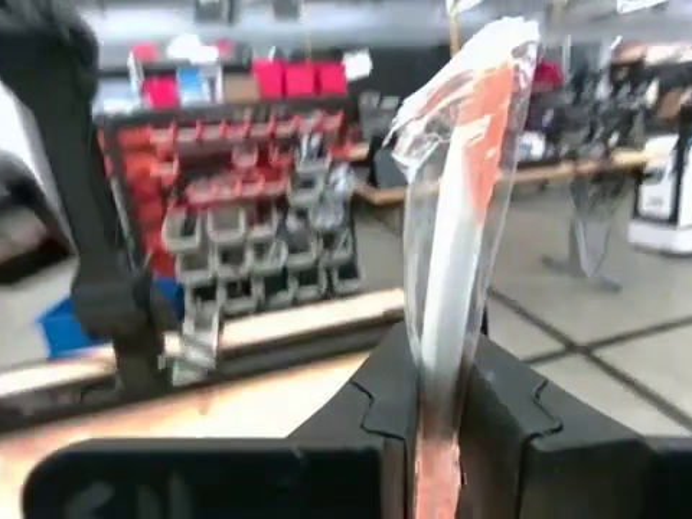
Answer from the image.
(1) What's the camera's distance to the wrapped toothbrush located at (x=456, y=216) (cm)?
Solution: It's roughly 7.2 centimetres from the lens.
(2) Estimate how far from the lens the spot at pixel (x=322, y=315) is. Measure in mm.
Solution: About 714 millimetres.
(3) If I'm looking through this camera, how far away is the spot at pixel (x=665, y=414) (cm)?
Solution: Around 161.8 centimetres.
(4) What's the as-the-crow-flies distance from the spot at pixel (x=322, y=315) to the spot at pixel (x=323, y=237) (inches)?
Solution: Approximately 61.2 inches.
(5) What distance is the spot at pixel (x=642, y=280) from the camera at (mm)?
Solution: The depth is 2746 millimetres.
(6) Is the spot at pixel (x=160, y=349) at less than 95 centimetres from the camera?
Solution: yes
